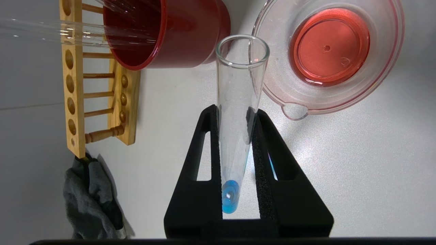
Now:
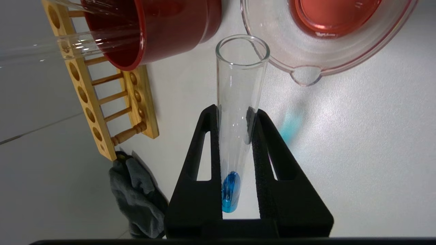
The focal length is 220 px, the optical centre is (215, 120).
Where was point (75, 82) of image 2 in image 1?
[65, 70]
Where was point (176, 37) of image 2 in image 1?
[186, 52]
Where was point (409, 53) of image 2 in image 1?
[376, 112]
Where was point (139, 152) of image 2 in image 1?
[106, 157]
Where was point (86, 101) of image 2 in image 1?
[72, 91]
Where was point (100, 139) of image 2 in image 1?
[73, 133]
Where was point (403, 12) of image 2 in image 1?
[375, 79]
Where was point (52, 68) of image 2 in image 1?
[38, 51]
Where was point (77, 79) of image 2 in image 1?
[70, 68]
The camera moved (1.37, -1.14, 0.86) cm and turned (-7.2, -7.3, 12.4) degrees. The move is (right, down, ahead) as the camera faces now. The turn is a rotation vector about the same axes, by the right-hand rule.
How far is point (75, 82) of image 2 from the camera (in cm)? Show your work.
Same point in image 1: (65, 70)
Lens distortion: small
Corrected for the turn = (65, 70) rotated by (7.2, 7.3, -12.4) degrees = (90, 75)
Shift in x = 90 − 75 = 15 px
Pixels from centre = 90 − 215 = -125 px
Depth = (focal length × move right − pixels from centre × move ahead) / shift = (220 × 1.37 − (-125) × 0.86) / 15 = (301.4 − (-107.5)) / 15 = 408.9 / 15 = 27.3 cm
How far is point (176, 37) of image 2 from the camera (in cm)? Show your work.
Same point in image 1: (186, 52)
Lens distortion: small
Corrected for the turn = (186, 52) rotated by (7.2, 7.3, -12.4) degrees = (196, 27)
Shift in x = 196 − 176 = 20 px
Pixels from centre = 196 − 215 = -19 px
Depth = (focal length × move right − pixels from centre × move ahead) / shift = (220 × 1.37 − (-19) × 0.86) / 20 = (301.4 − (-16.34)) / 20 = 317.74 / 20 = 15.9 cm
